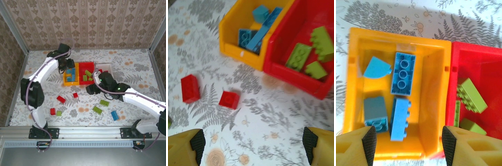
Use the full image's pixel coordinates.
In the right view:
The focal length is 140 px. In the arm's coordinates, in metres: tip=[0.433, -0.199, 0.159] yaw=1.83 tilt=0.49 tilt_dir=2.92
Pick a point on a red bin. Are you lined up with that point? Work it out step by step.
Red bin: pixel (488, 62)
Going straight down, the gripper lands at: (388, 102)
Error right in the image ~ 0.176 m
Error up in the image ~ 0.067 m
Image right, in the arm's axes = (cos(yaw), sin(yaw)) = (cos(1.83), sin(1.83)) = (-0.256, 0.967)
Image up, in the arm's axes = (-sin(yaw), cos(yaw)) = (-0.967, -0.256)
Move = error right * image right + error up * image up = 0.176 * (-0.256, 0.967) + 0.067 * (-0.967, -0.256) = (-0.110, 0.153) m
New position = tip + move = (0.433, -0.199) + (-0.110, 0.153) = (0.323, -0.046) m
Length of the move = sqrt((-0.110)**2 + 0.153**2) = 0.188 m
Lined up (within 0.02 m)? 0.188 >= 0.02, so no
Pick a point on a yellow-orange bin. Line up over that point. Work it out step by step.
Yellow-orange bin: pixel (352, 86)
Going straight down, the gripper lands at: (388, 102)
Error right in the image ~ -0.047 m
Error up in the image ~ 0.031 m
Image right, in the arm's axes = (cos(yaw), sin(yaw)) = (cos(1.83), sin(1.83)) = (-0.256, 0.967)
Image up, in the arm's axes = (-sin(yaw), cos(yaw)) = (-0.967, -0.256)
Move = error right * image right + error up * image up = -0.047 * (-0.256, 0.967) + 0.031 * (-0.967, -0.256) = (-0.018, -0.053) m
New position = tip + move = (0.433, -0.199) + (-0.018, -0.053) = (0.415, -0.252) m
Length of the move = sqrt((-0.018)**2 + (-0.053)**2) = 0.056 m
Lined up before moving (within 0.02 m)? 0.056 >= 0.02, so no
